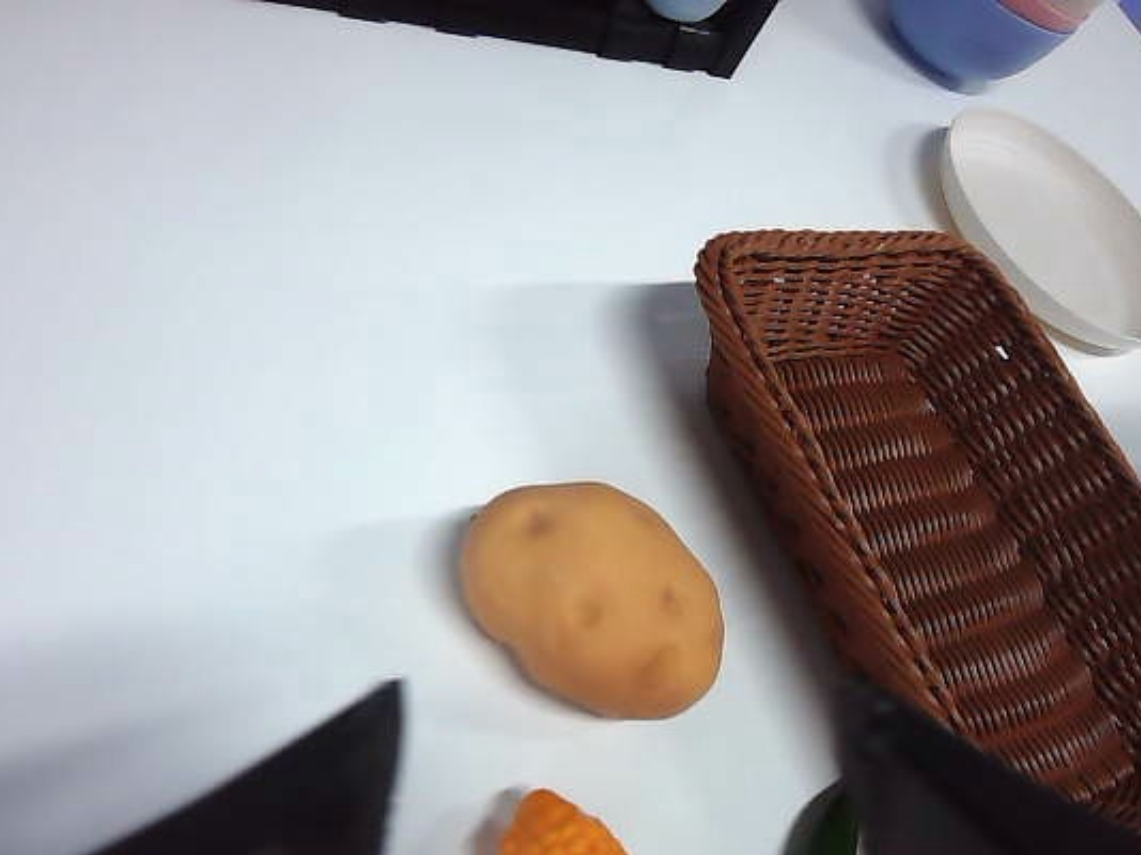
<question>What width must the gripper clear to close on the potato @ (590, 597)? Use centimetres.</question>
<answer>9.1 cm</answer>
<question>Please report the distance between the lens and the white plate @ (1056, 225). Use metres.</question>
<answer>0.693 m</answer>
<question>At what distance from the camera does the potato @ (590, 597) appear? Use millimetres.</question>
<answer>291 mm</answer>
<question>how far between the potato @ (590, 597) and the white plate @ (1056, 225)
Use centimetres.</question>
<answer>56.2 cm</answer>
